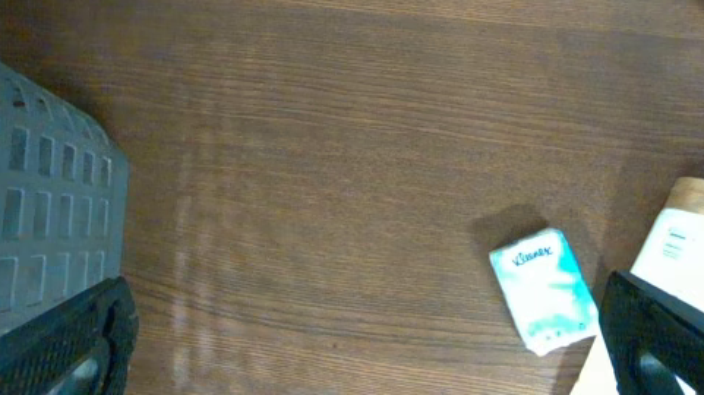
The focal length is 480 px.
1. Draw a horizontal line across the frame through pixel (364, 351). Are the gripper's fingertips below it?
No.
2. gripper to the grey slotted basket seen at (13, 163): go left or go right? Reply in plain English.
I'm going with left.
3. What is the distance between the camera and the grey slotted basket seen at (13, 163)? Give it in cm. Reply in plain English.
26.0 centimetres, roughly.
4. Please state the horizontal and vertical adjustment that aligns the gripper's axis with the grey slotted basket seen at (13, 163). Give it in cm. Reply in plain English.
You'd move 19.7 centimetres left and 5.7 centimetres down.
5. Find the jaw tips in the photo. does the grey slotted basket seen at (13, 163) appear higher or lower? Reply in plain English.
In the photo, the grey slotted basket seen at (13, 163) appears higher than the jaw tips.
